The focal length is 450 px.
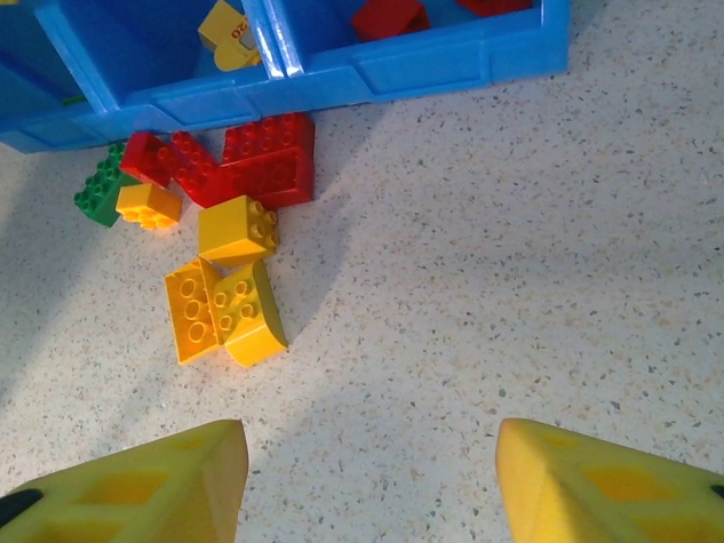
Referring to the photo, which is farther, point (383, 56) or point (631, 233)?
point (383, 56)

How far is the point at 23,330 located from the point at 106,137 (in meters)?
0.179

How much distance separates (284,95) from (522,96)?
14.5 cm

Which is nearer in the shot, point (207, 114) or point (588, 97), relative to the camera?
point (588, 97)

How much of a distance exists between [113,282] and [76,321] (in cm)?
4.6

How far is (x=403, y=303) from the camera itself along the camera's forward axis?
0.840 ft

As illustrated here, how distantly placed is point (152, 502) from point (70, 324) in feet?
1.188

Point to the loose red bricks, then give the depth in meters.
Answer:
(254, 157), 0.301 meters

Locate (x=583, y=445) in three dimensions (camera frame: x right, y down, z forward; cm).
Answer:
(3.8, 3.0, 7.6)

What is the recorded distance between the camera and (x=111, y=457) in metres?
0.072

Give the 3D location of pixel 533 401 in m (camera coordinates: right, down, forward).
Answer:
(0.083, 0.063, 0.216)

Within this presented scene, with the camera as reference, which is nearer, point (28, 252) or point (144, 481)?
point (144, 481)

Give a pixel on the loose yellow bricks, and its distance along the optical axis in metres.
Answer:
(224,306), 0.276 metres

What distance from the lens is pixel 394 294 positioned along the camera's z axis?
26.0cm

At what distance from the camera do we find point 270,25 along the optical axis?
247mm

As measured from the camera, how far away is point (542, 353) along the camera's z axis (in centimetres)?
22.1

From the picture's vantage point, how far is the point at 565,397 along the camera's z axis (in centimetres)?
21.1

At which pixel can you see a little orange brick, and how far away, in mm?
(146, 206), 318 mm

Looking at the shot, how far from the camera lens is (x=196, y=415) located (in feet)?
0.943

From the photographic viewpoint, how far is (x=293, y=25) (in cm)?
24.8
